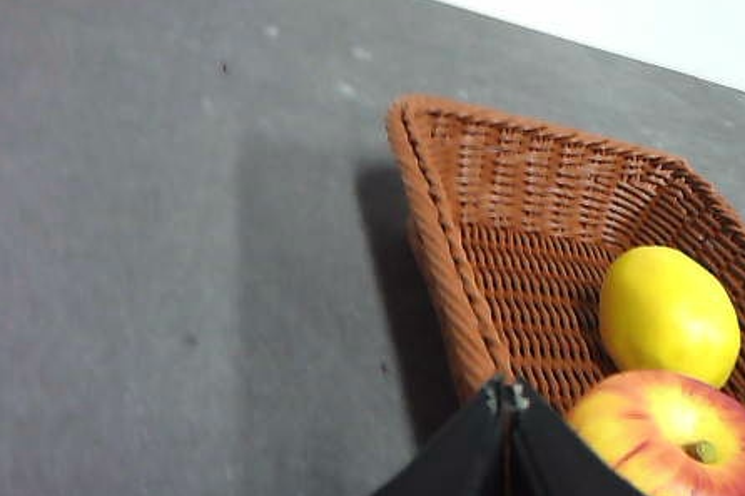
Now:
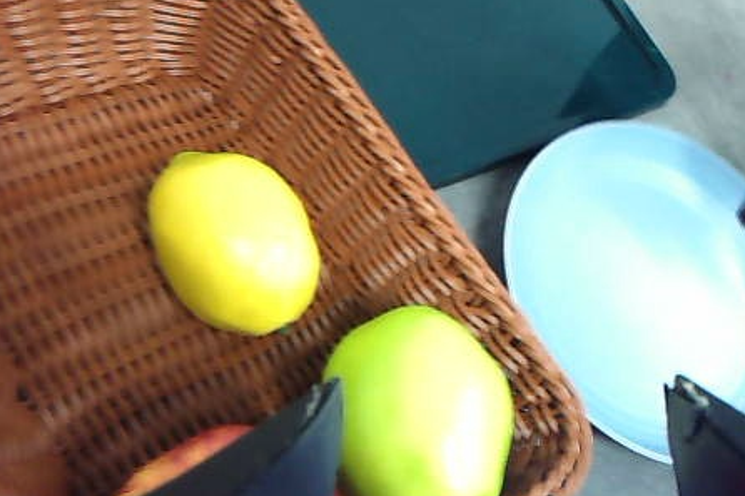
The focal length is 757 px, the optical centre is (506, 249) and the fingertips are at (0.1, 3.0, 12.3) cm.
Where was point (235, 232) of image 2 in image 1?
[679, 294]
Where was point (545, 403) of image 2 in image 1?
out of view
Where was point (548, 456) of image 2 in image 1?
out of view
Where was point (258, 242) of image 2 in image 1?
[695, 309]
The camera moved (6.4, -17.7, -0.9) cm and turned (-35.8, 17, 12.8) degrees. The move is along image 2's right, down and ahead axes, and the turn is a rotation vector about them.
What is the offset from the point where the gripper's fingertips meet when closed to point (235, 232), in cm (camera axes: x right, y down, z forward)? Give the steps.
Match in image 1: (679, 294)
Lens distortion: small
With the camera's turn undone = (679, 294) rotated by (35.8, -17, -12.8) degrees = (402, -247)
Shift in y = -247 − 232 = -479 px
Pixels from centre = -247 − 249 = -496 px
Depth = (focal length × move down − pixels from centre × move ahead) / shift = (757 × (-17.7) − (-496) × (-0.9)) / (-479) = (-13398.9 − 446.4) / (-479) = -13845.3 / (-479) = 28.9 cm
Right of the camera = (x − centre x) × depth / focal length = (235 − 506) × 28.9 / 757 = -10.3 cm
Down from the camera = (y − centre y) × depth / focal length = (232 − 249) × 28.9 / 757 = -0.6 cm
From the fingertips = (right, down, depth) − fingertips = (-10.3, -0.6, 28.9) − (0.1, 3.0, 12.3) = (-10.4, -3.6, 16.6) cm
Between the fingers? no
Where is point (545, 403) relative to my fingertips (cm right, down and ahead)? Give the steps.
Match in image 1: out of view, so can't triangulate
Depth by eye ≈ 31.2 cm
Right of the camera = (x − centre x) × depth / focal length = (545 − 506) × 31.2 / 757 = 1.6 cm
Down from the camera = (y − centre y) × depth / focal length = (403 − 249) × 31.2 / 757 = 6.3 cm
From the fingertips = (right, down, depth) − fingertips = (1.6, 6.3, 31.2) − (0.1, 3.0, 12.3) = (1.5, 3.3, 18.9) cm
Between the fingers? no
